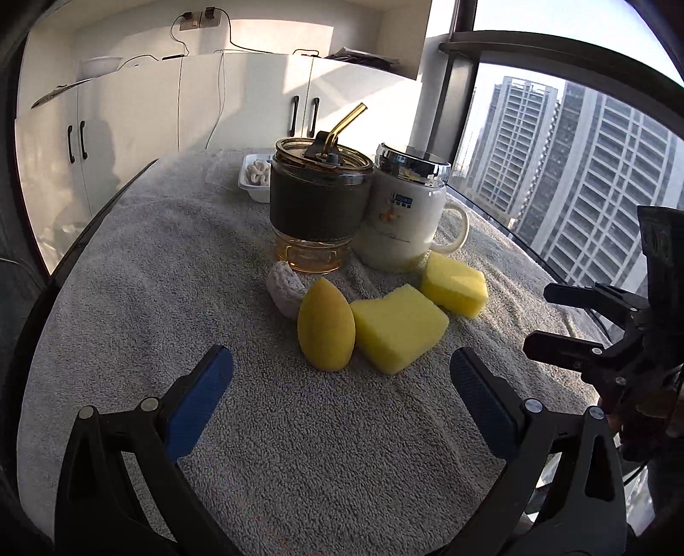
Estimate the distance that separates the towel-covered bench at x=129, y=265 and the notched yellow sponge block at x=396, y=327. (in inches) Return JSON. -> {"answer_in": 10.4}
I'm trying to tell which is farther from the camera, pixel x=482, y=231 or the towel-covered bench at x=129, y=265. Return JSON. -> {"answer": "pixel x=482, y=231"}
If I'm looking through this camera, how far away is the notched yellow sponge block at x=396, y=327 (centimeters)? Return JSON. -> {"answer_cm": 17.8}
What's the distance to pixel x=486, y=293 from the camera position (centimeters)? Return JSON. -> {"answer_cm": 22.5}
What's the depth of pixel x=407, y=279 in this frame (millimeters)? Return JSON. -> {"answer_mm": 265}
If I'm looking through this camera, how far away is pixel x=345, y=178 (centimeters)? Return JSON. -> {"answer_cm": 19.0}
